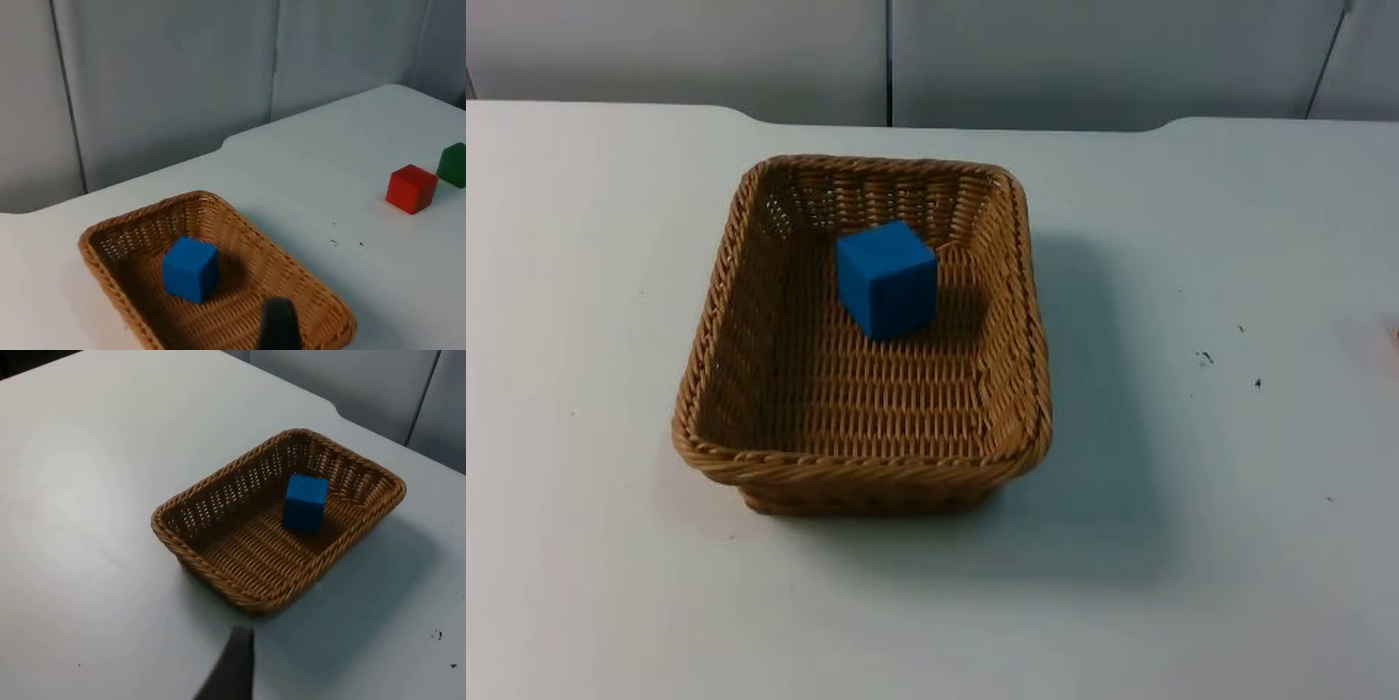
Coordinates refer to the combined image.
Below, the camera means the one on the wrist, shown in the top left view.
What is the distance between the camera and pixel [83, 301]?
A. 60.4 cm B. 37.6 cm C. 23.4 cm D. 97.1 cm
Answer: A
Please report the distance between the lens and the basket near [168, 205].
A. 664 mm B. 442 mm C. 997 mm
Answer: A
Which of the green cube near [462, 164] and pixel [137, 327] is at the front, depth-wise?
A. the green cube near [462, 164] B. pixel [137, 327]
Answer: B
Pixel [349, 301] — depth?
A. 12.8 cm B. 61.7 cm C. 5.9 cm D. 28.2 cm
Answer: B
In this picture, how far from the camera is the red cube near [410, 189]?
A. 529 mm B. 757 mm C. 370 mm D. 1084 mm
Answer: B
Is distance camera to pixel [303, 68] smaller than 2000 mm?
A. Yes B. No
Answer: A
